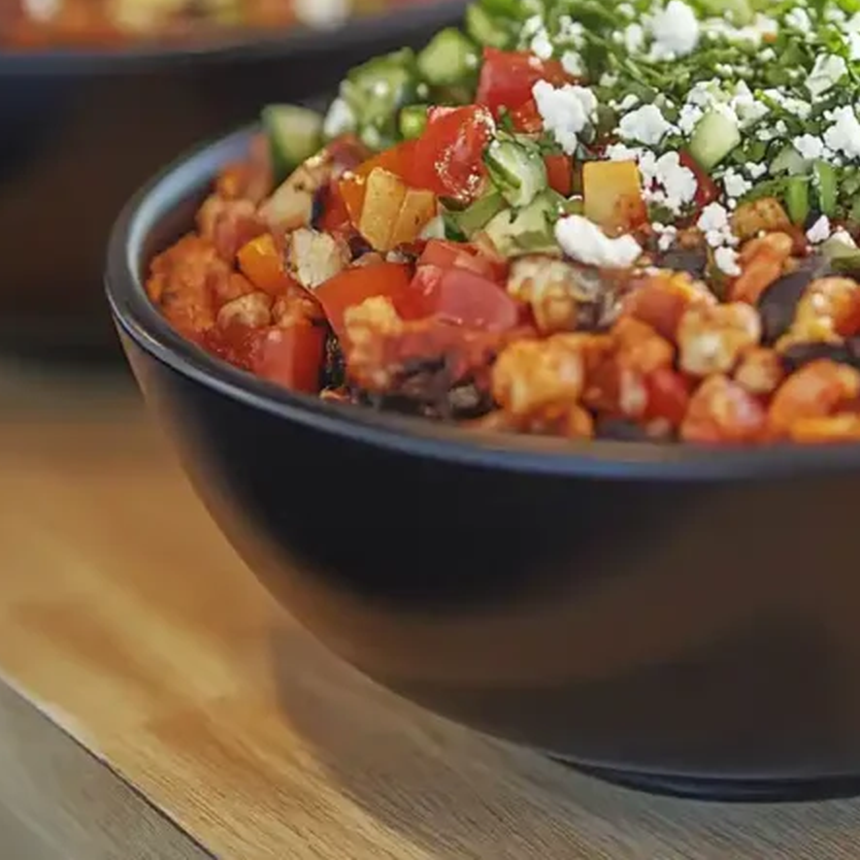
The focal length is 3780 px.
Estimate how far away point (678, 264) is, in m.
0.535
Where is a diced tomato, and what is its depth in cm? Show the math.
Position in the image: (459, 299)
Opposite edges: (406, 288), (523, 313)
Size in the image = sqrt((523 - 406)**2 + (313 - 288)**2) = 120 px
Physical size ~ 1.7 cm
Distance = focal length * physical size / size in the image = 3780 * 1.7 / 120 = 53.5 cm
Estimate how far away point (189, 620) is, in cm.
63.4
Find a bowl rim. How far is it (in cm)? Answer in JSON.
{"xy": [721, 459], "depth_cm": 49.7}
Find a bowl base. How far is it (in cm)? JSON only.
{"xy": [773, 785], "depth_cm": 55.4}
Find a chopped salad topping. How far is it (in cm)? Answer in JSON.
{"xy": [754, 218], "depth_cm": 54.1}
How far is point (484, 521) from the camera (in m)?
0.508
